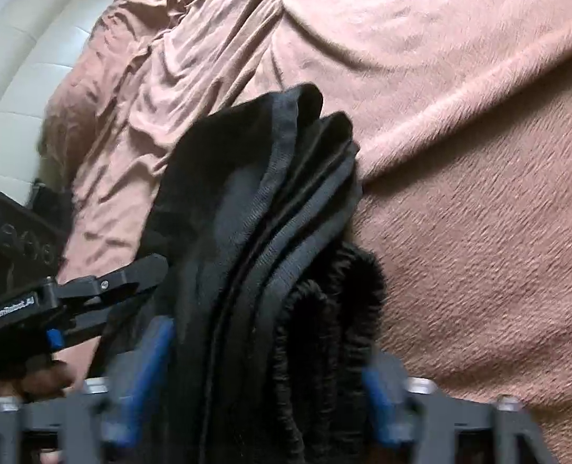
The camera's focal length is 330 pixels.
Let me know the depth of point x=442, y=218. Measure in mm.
95 mm

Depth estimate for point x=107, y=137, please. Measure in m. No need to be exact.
0.55 m

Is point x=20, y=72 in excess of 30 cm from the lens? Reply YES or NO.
YES

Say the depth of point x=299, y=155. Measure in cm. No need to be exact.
11 cm

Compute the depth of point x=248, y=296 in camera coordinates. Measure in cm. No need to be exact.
9 cm

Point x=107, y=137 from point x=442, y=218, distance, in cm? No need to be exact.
63 cm

